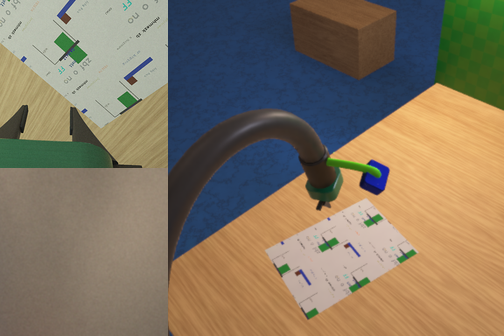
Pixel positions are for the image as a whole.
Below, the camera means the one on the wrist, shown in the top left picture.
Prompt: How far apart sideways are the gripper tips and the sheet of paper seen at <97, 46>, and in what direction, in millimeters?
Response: 52 millimeters right, roughly.

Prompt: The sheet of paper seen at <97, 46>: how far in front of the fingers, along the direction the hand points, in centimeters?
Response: Roughly 17.4 centimeters.

